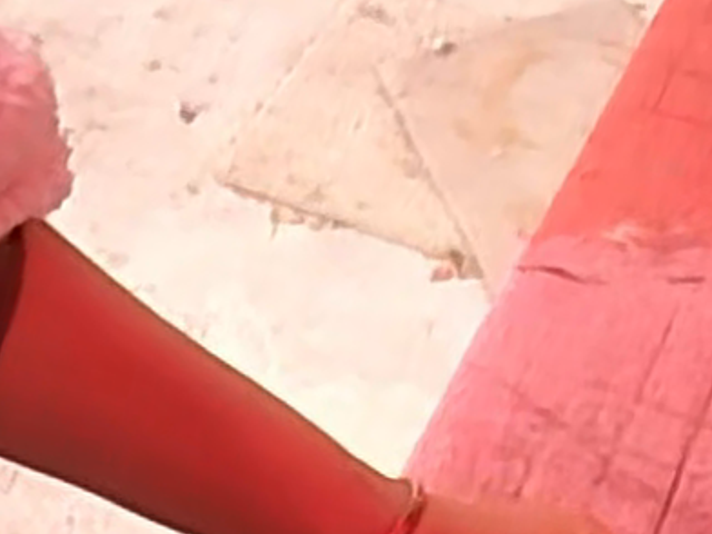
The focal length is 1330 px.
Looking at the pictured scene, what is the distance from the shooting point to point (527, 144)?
1746 mm

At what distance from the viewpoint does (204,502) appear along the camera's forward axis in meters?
0.402

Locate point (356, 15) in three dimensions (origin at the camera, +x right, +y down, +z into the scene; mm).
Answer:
(3, -375, 1994)

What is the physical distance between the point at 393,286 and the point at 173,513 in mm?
1270

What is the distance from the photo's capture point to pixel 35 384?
39.0 cm

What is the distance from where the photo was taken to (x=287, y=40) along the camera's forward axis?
1.973 m

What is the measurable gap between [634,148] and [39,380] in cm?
48.7

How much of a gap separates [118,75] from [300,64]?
288 mm

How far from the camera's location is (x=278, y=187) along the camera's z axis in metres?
1.768

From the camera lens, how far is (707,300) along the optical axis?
0.716 meters

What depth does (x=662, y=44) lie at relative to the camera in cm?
84.3

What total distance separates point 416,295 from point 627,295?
94.3 cm

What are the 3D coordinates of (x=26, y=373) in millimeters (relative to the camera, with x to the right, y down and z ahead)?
(-90, 29, 389)

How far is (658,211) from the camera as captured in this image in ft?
2.473

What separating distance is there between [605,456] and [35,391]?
35.7 cm

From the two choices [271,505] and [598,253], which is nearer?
[271,505]

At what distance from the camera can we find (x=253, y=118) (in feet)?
6.183

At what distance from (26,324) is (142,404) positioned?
39 millimetres

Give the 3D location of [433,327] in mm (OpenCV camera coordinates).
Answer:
(96, 75, 1640)
